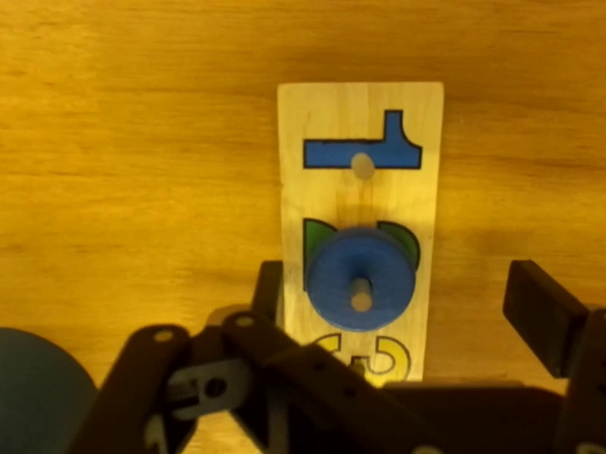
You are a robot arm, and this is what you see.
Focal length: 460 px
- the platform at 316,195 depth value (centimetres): 17
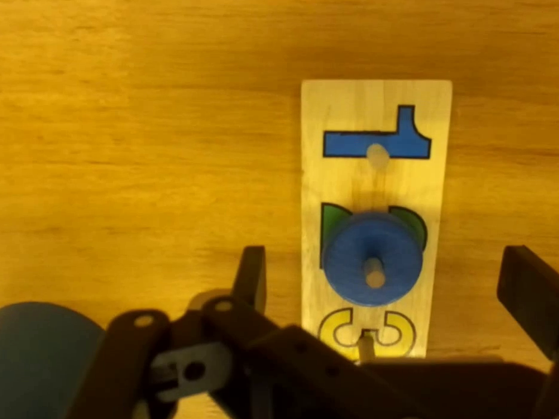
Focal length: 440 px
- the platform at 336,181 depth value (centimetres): 17
